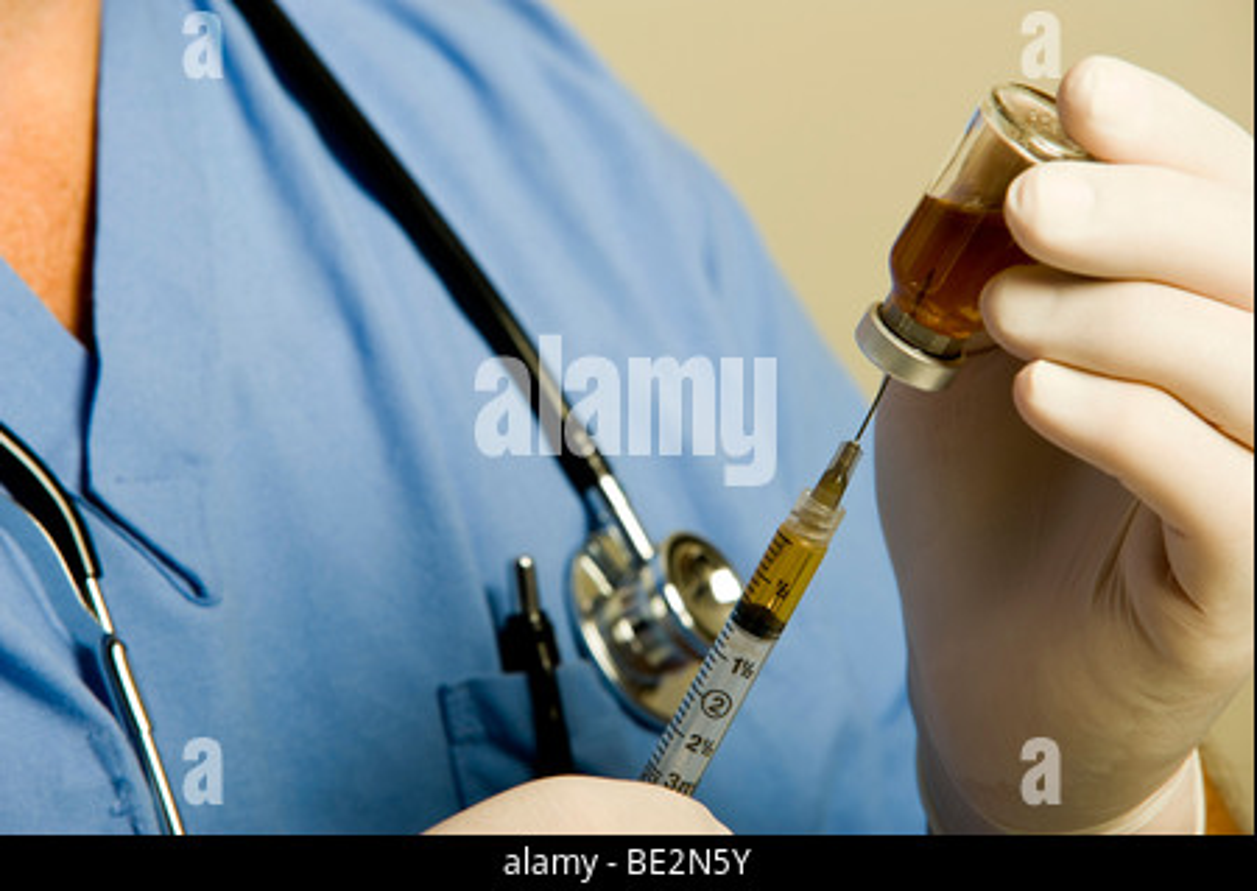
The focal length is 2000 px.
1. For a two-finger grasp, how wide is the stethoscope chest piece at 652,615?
4.0 centimetres
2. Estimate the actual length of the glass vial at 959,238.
5.6 centimetres
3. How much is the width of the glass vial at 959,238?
2.2 centimetres
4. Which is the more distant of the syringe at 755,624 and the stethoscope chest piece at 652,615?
The stethoscope chest piece
